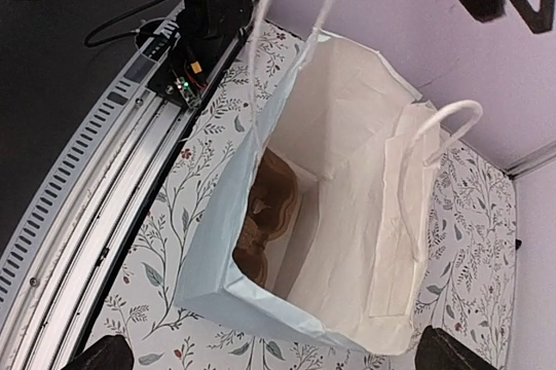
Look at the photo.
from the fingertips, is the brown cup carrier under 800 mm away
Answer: yes
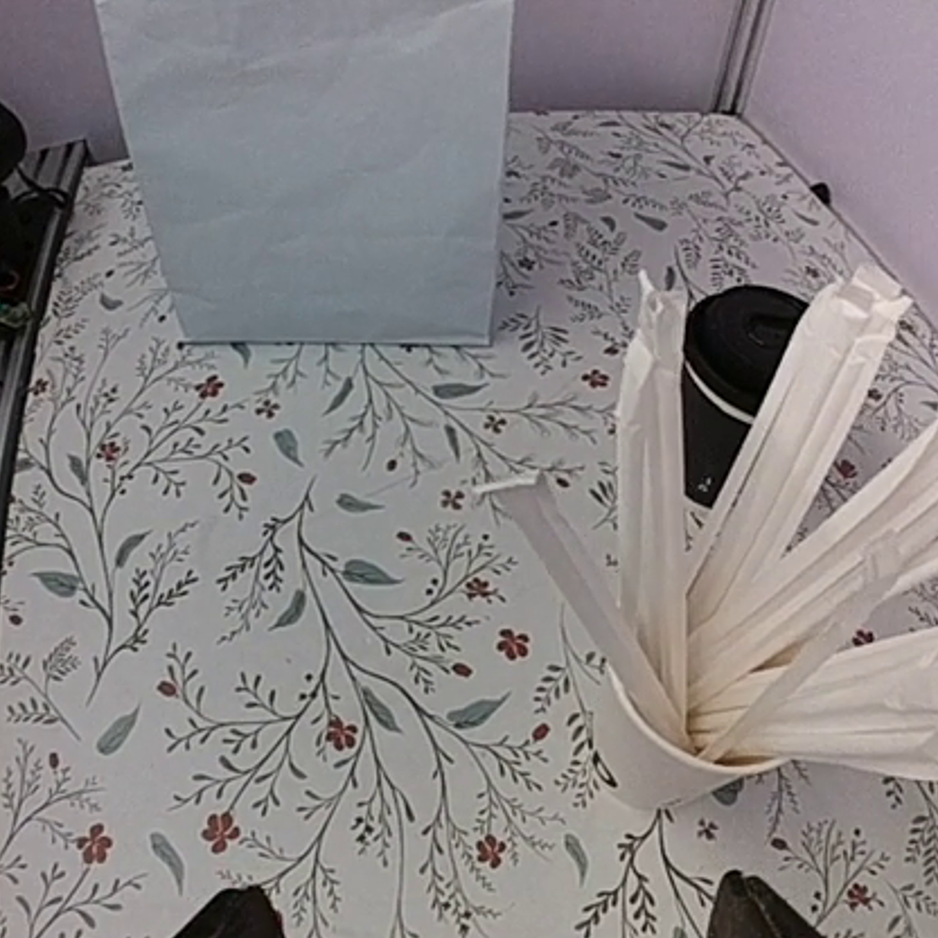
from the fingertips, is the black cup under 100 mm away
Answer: no
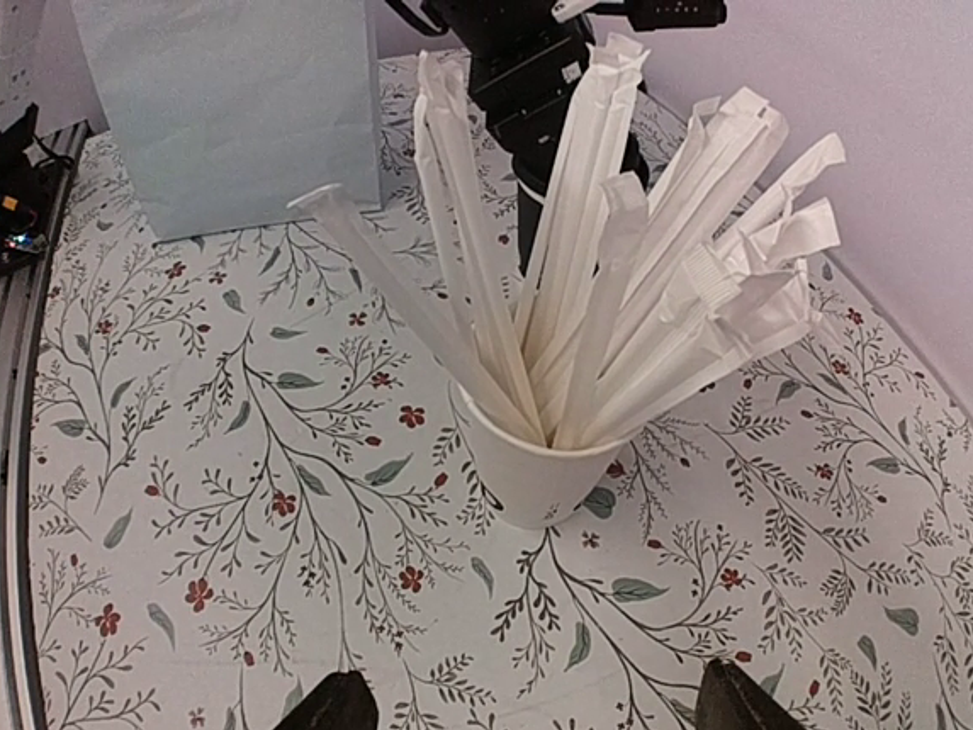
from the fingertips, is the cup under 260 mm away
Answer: yes
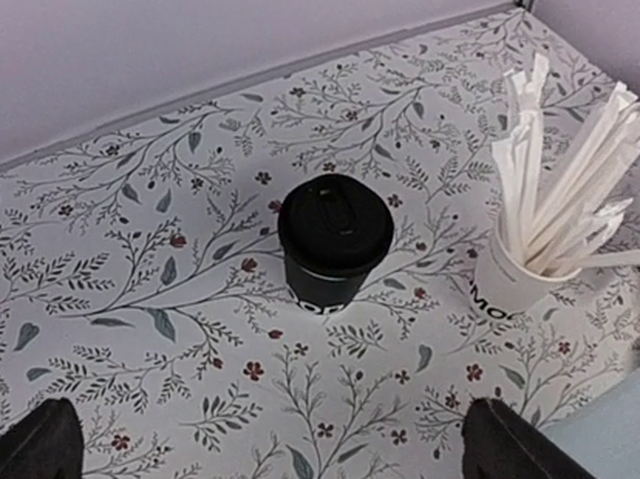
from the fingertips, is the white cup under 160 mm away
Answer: no
